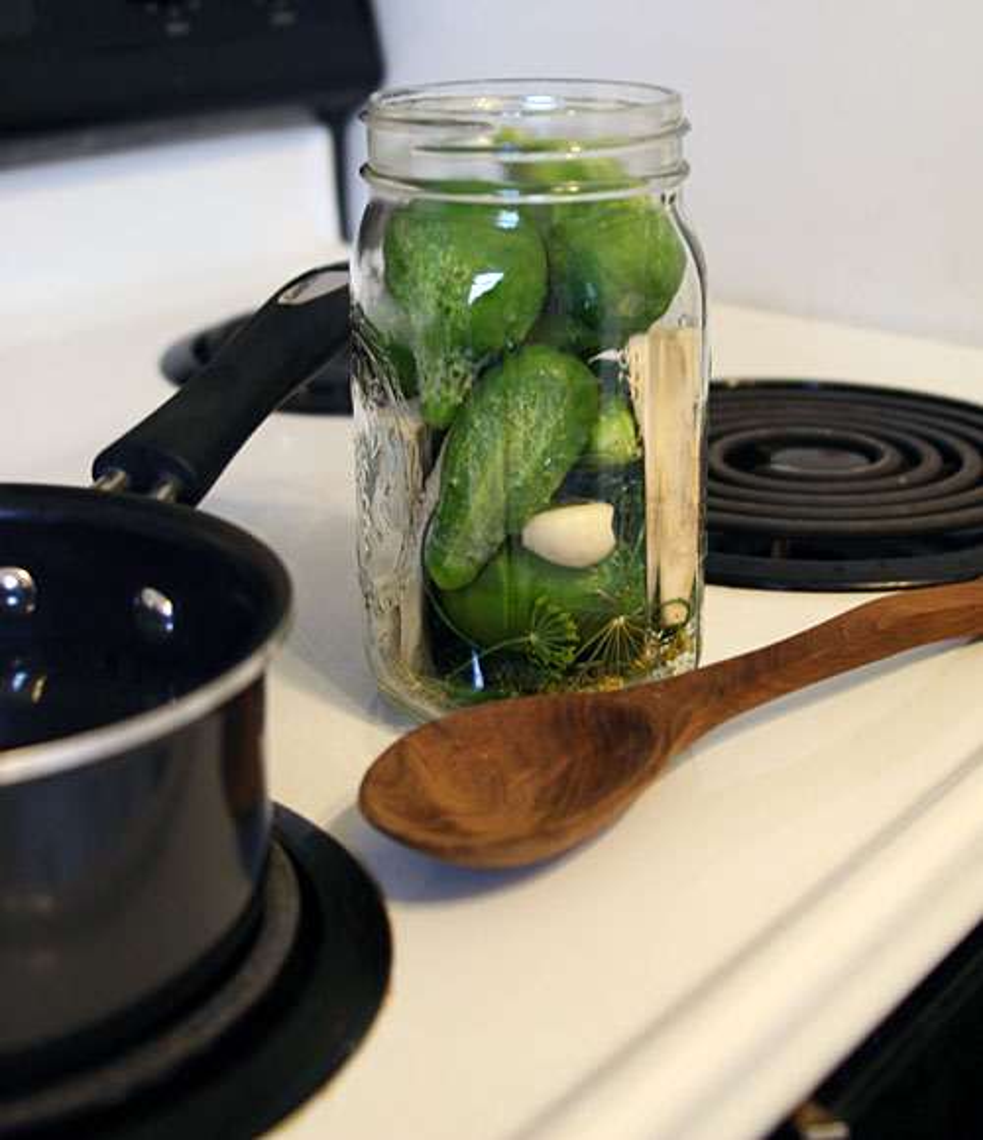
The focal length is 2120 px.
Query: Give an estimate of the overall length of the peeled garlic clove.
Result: 25 millimeters
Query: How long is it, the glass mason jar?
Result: 169 millimeters
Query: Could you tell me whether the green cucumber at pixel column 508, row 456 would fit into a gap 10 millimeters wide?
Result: no
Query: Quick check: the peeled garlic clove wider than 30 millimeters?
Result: no
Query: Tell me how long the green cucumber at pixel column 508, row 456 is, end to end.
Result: 73 millimeters
